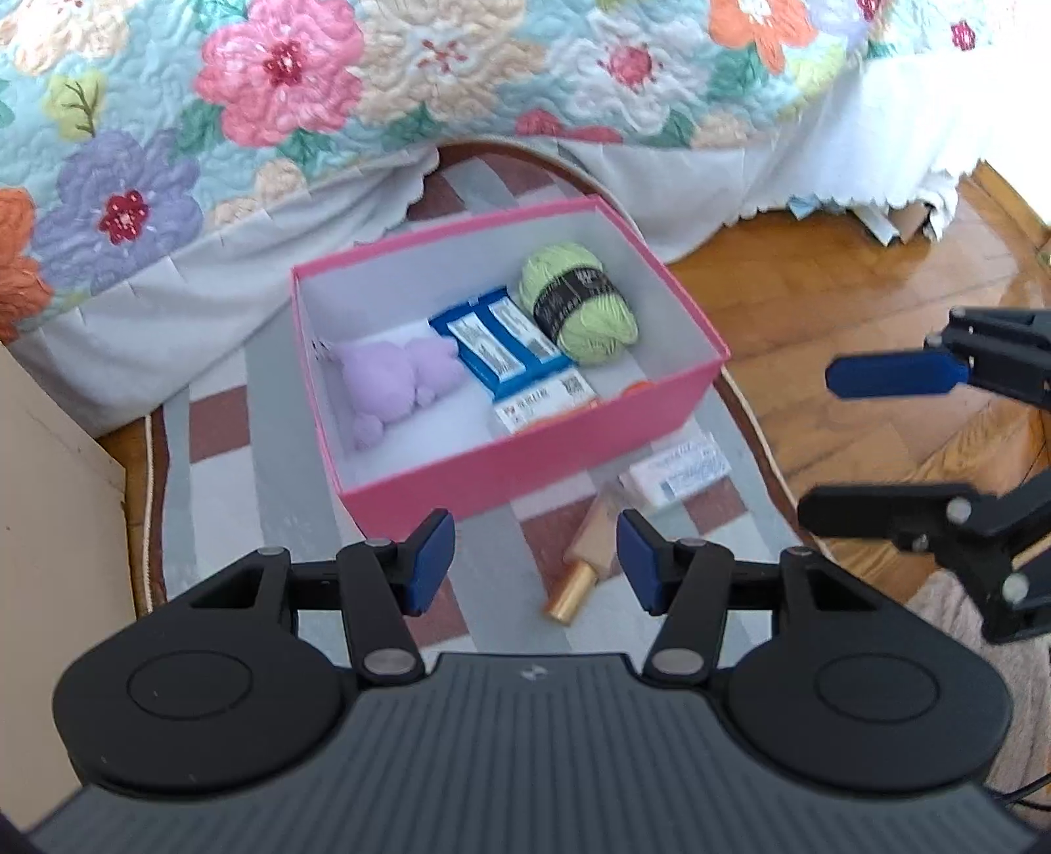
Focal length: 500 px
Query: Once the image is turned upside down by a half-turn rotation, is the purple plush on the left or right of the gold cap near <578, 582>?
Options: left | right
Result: right
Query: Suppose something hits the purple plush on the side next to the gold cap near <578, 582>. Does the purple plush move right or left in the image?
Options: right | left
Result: left
